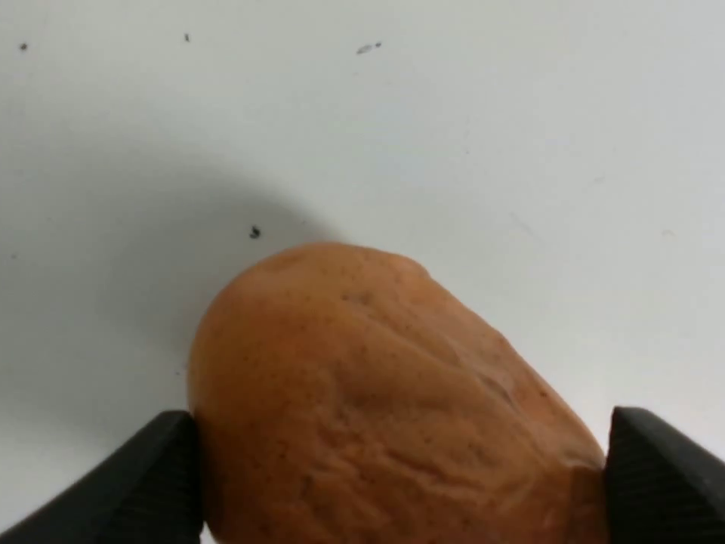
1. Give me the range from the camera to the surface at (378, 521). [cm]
9.1 cm
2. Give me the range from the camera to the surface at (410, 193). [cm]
14.8 cm
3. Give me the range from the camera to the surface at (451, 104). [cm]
15.0 cm
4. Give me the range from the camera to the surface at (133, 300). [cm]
13.3 cm
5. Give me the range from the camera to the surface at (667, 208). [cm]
16.6 cm
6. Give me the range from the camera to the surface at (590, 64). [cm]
16.0 cm
